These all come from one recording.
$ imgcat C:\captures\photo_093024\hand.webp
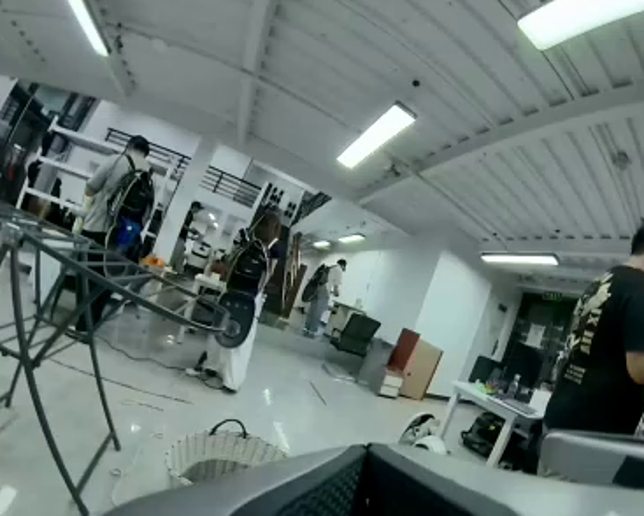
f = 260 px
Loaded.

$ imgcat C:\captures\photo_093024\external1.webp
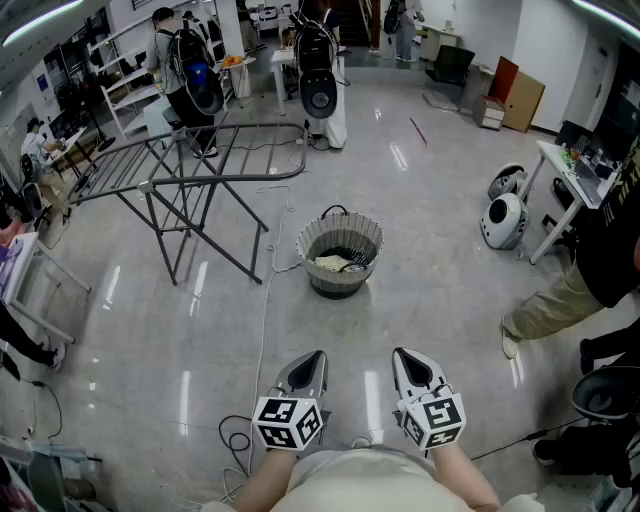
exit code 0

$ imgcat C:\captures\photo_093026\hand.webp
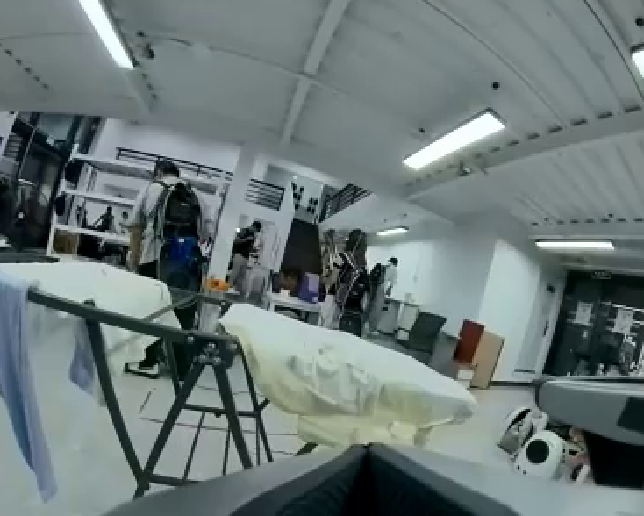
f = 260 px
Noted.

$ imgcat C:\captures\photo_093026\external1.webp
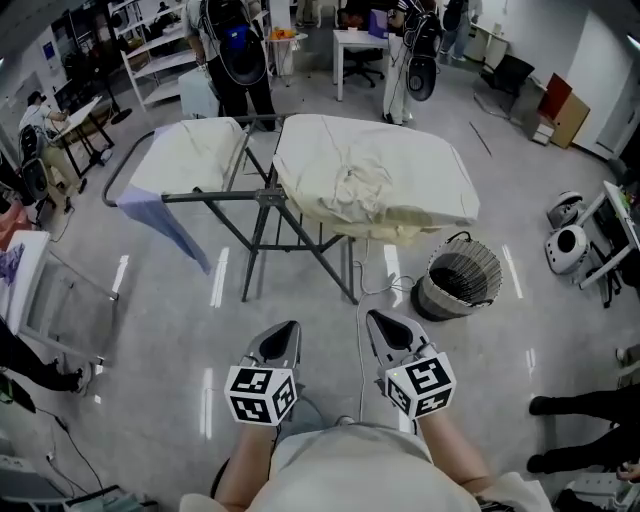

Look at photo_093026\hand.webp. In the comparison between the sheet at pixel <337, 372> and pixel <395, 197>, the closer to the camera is the sheet at pixel <337, 372>.
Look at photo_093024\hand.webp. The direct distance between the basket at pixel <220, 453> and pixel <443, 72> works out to 2.6 metres.
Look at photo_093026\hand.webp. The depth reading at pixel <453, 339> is 3.5 metres.
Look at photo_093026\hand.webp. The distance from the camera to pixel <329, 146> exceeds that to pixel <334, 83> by 1.3 metres.
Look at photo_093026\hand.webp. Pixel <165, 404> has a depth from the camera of 1.5 metres.
